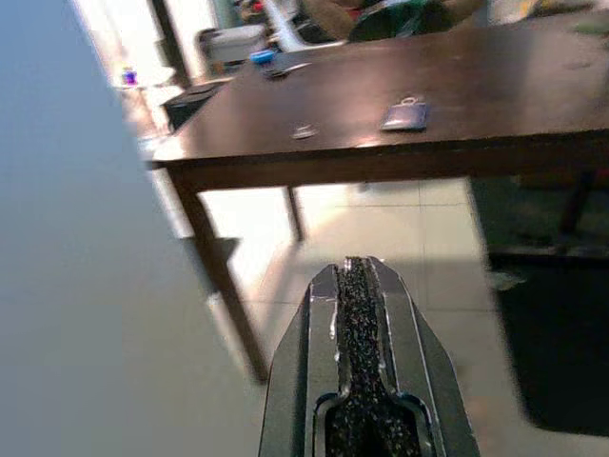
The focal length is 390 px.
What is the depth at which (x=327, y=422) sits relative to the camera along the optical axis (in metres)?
0.063

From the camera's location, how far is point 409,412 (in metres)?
0.064

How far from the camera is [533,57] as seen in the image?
31.39 inches

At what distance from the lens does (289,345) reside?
0.076 metres

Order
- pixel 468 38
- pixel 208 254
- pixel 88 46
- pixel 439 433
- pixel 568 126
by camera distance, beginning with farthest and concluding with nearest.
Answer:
pixel 468 38 > pixel 208 254 > pixel 568 126 > pixel 88 46 > pixel 439 433

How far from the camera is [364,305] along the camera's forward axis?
0.082 m

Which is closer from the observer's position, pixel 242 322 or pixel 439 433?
pixel 439 433

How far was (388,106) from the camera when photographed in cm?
68.4

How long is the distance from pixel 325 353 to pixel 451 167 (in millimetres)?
544

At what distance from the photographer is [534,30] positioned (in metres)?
0.941

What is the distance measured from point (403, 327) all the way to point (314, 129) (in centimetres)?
60.8

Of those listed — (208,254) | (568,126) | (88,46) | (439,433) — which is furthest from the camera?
(208,254)

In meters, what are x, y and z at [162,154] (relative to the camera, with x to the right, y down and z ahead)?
(-0.256, -0.129, 0.682)

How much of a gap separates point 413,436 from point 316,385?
0.68 inches

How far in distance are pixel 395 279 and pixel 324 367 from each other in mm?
27

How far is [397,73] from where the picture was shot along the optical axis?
83.9 centimetres

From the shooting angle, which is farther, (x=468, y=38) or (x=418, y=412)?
(x=468, y=38)

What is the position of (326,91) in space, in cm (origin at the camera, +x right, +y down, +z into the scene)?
(3.7, -28.4, 81.2)

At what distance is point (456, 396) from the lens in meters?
0.065

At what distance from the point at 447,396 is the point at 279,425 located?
2.8 cm

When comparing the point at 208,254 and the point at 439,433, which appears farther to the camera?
the point at 208,254

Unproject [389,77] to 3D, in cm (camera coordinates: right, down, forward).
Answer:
(16.9, -31.8, 82.4)

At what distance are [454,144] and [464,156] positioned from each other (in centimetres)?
2.6
